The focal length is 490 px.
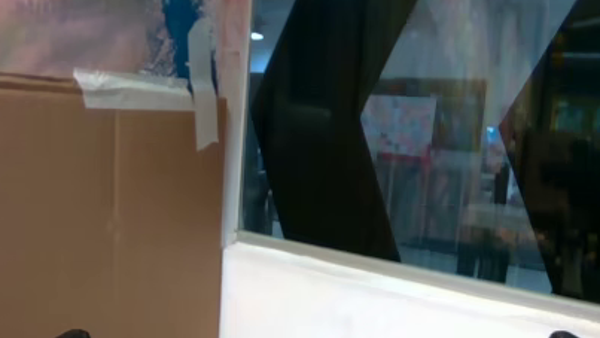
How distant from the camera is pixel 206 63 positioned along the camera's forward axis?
74.9 cm

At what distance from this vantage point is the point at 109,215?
0.622 m

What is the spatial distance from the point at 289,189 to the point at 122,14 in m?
0.355

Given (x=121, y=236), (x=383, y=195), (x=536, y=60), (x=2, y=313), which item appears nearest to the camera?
(x=2, y=313)

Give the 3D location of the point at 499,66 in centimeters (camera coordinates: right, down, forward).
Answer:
(25.4, -13.1, 61.2)

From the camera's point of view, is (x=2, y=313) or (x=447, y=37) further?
(x=447, y=37)

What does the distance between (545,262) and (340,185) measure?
30.5 cm

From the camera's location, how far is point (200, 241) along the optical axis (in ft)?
2.535

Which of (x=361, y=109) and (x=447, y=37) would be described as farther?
(x=361, y=109)

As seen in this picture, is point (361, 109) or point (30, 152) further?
point (361, 109)

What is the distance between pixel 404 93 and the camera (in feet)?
2.244

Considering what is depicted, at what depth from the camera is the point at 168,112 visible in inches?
27.22

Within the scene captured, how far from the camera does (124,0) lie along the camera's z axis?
0.616 metres

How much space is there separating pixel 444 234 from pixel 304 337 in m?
0.277

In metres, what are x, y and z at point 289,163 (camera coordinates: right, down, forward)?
(-0.016, -0.009, 0.795)

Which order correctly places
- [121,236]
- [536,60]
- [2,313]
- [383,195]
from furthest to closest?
1. [383,195]
2. [121,236]
3. [536,60]
4. [2,313]

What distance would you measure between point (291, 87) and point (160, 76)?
8.27 inches

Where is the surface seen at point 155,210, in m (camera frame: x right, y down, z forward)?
(-0.203, 0.059, 0.687)

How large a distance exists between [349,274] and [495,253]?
207 mm

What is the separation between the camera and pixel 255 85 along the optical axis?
0.827 m

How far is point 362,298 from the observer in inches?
27.47

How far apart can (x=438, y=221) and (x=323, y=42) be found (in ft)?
1.053

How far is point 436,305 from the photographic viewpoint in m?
0.639
